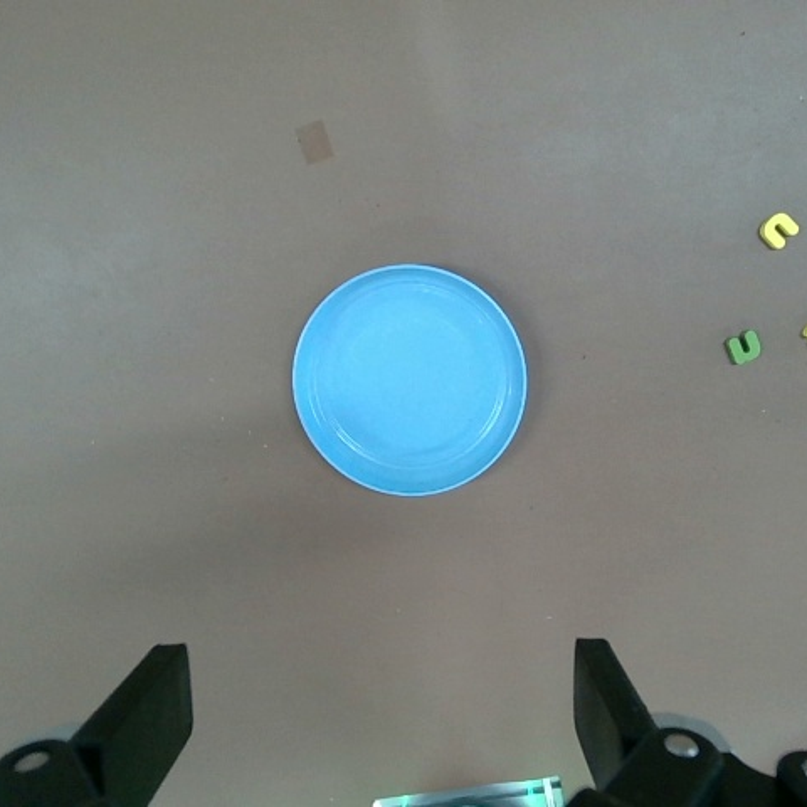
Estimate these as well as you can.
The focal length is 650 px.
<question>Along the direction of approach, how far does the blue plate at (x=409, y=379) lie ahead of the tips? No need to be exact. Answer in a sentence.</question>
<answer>I'd say 41 cm.</answer>
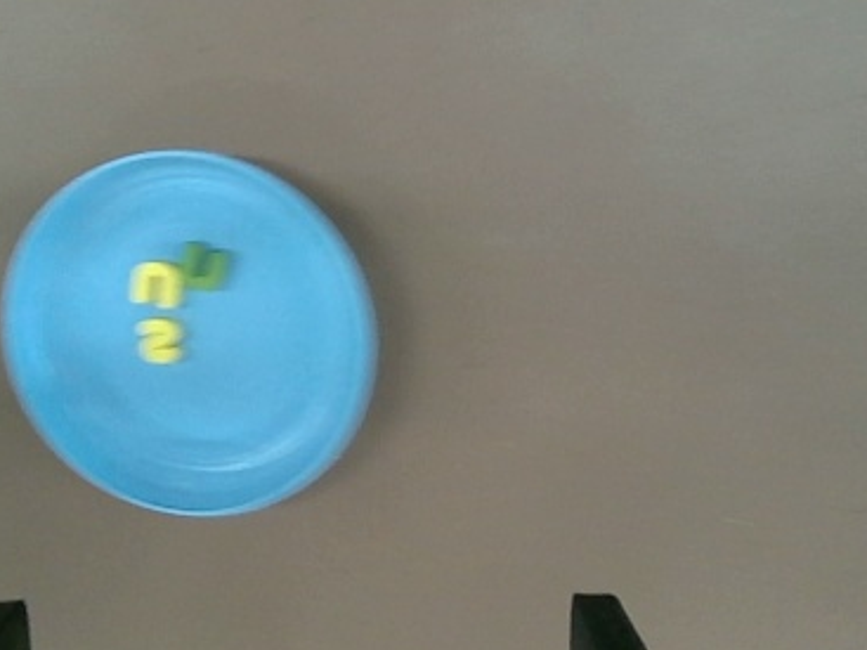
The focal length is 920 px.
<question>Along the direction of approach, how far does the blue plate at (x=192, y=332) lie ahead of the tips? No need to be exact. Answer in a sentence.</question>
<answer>I'd say 34 cm.</answer>
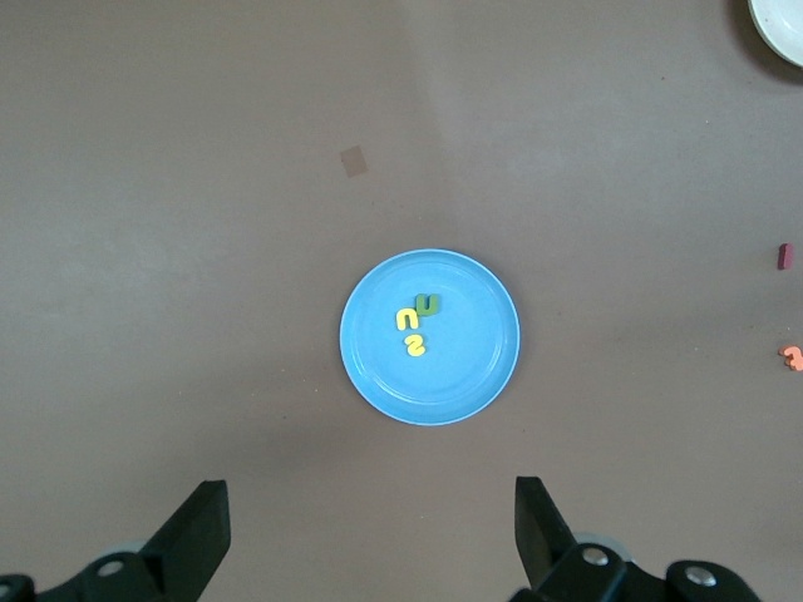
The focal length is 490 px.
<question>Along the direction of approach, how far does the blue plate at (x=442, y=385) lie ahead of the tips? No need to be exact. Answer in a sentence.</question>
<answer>I'd say 39 cm.</answer>
